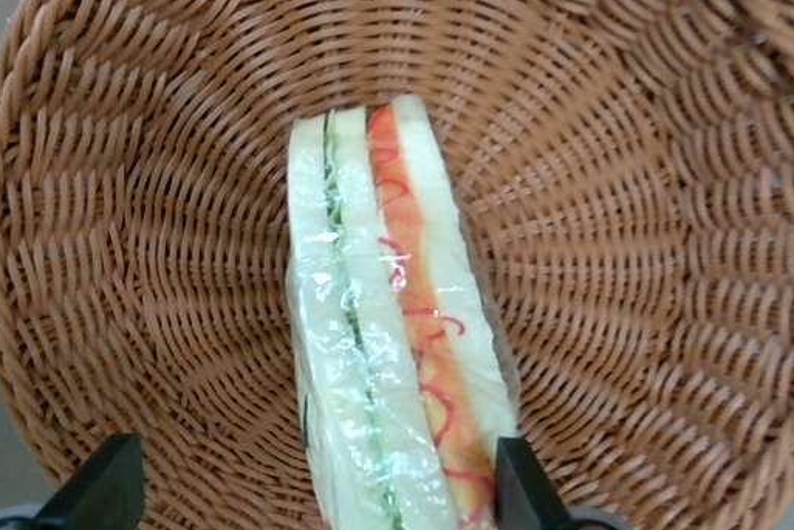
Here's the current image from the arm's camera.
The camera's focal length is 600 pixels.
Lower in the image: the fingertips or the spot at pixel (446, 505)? the spot at pixel (446, 505)
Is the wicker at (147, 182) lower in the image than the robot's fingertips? no
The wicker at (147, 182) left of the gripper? yes
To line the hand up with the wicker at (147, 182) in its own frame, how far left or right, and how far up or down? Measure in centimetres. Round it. 8 left, then 7 up
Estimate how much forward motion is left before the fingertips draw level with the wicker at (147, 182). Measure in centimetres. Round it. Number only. 9
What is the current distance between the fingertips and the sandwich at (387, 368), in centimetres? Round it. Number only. 3
